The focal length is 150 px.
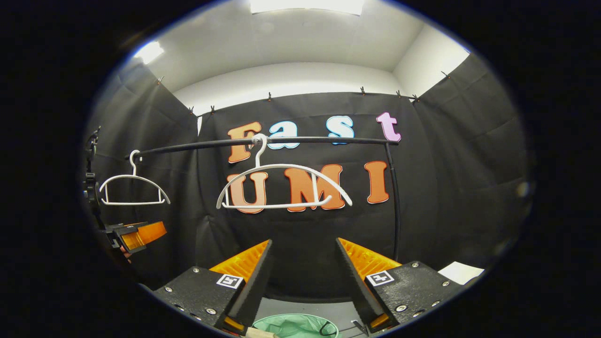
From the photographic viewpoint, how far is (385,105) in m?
1.098

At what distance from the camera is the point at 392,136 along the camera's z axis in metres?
1.027

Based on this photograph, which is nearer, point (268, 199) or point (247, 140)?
point (247, 140)

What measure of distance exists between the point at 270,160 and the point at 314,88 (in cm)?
159.5

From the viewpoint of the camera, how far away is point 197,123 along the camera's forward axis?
3.754 ft

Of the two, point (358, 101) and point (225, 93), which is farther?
point (225, 93)

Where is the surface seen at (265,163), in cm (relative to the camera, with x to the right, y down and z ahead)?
(-25.9, -7.3, 104.5)

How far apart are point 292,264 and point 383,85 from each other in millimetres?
2970

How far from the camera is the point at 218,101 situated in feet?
5.590

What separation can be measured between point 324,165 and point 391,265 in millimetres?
964

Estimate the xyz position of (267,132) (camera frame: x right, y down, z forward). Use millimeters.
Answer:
(-262, -352, 1111)

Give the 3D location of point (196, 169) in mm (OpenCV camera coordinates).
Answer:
(-836, -26, 994)

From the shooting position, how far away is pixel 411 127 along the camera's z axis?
1.037m

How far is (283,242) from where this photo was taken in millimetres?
880

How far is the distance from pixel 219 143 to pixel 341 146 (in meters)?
0.875

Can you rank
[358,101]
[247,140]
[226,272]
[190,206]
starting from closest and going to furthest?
[226,272]
[247,140]
[190,206]
[358,101]

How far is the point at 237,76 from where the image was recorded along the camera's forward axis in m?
1.804

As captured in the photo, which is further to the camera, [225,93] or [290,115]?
[225,93]

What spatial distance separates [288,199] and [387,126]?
102.6 cm

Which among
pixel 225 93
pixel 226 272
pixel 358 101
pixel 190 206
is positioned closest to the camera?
pixel 226 272

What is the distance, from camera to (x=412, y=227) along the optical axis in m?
0.868

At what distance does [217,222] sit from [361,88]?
5.977ft

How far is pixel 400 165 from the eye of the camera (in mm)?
976
